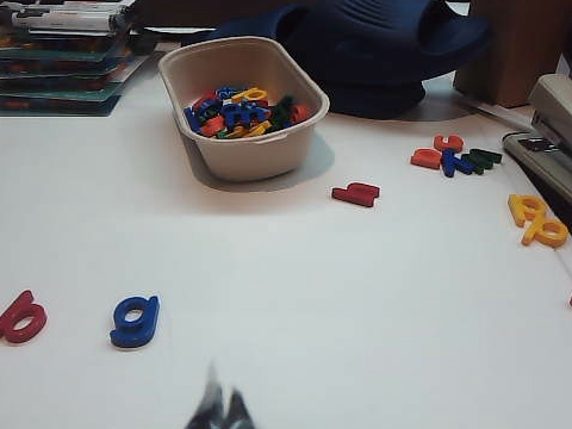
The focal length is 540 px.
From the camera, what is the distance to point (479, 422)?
0.250 meters

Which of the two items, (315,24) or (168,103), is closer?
(315,24)

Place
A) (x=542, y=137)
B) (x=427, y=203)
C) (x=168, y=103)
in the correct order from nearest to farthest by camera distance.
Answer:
(x=427, y=203), (x=542, y=137), (x=168, y=103)

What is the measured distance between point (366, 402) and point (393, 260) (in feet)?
0.349

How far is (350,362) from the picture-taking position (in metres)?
0.276

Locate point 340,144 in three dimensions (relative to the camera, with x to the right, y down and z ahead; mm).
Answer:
(47, -60, 466)

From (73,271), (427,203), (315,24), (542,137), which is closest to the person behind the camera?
(73,271)

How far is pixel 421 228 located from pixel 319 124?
17.0 cm

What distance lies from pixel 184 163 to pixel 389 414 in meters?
0.261

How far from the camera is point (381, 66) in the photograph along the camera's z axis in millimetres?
471

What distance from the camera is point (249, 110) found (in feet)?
1.500

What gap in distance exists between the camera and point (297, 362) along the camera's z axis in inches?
10.84

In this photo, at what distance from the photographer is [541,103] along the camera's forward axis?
0.413 m

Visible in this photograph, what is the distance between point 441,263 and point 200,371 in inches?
6.35

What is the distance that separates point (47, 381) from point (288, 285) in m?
0.136

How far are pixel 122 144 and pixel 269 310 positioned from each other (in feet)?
0.775

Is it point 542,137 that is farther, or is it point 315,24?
point 315,24

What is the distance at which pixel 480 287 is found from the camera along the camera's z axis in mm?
322

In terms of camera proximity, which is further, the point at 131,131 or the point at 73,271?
the point at 131,131

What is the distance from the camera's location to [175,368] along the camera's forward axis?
272 mm

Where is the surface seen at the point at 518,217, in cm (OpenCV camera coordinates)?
(15.7, 0.2, 37.1)

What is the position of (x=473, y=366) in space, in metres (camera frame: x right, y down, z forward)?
(0.093, 0.075, 0.275)

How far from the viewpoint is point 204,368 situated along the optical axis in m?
0.272
